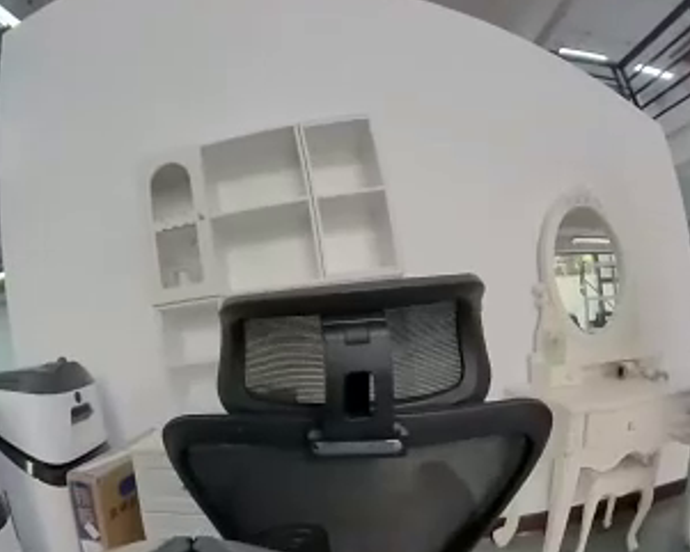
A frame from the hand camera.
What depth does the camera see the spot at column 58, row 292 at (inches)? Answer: The camera is 55.4 inches from the spot at column 58, row 292.
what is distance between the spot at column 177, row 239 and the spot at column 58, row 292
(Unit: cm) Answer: approx 83.5 centimetres
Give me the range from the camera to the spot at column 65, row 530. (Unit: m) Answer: Roughly 0.718 metres from the viewpoint.
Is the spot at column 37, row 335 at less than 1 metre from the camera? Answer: No.
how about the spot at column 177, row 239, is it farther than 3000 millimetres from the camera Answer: No.
